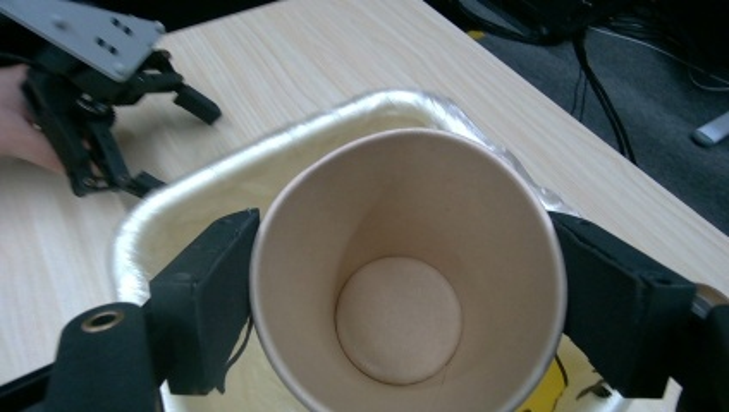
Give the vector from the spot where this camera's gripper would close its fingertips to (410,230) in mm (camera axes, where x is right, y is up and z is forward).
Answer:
(8, -3, 23)

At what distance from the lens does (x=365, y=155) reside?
96 millimetres

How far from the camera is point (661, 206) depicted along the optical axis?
0.351 m

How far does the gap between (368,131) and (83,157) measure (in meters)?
0.203

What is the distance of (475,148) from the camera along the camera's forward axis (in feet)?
0.292

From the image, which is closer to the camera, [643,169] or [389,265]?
[389,265]

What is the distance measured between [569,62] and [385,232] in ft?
5.699

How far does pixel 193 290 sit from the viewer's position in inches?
2.45

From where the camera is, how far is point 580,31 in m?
1.604

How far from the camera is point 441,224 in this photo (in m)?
0.123

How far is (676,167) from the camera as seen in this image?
1253 mm

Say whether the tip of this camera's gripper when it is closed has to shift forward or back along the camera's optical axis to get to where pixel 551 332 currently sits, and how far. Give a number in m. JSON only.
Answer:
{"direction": "back", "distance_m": 0.035}

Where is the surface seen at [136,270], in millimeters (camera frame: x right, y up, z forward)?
(-82, -24, 135)

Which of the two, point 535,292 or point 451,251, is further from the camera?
point 451,251

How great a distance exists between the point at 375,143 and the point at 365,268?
7.5 centimetres

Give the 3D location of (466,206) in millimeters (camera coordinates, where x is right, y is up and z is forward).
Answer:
(29, 0, 104)

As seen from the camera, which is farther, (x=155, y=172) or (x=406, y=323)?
(x=155, y=172)

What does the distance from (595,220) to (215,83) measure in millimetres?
399

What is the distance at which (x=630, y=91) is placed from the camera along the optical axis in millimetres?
1448

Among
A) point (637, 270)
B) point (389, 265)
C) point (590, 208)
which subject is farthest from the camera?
point (590, 208)

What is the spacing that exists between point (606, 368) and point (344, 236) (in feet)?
0.256

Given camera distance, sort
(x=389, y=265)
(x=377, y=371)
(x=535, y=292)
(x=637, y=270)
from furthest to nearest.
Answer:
(x=389, y=265), (x=377, y=371), (x=535, y=292), (x=637, y=270)

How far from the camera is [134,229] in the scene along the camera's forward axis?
0.463 ft

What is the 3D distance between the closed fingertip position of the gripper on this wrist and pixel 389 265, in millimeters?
47

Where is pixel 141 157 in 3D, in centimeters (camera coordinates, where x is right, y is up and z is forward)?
(-20.2, 4.4, 33.8)

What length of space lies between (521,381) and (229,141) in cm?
33.8

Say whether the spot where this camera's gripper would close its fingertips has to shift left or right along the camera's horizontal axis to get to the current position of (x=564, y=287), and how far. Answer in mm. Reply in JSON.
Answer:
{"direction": "right", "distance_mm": 34}
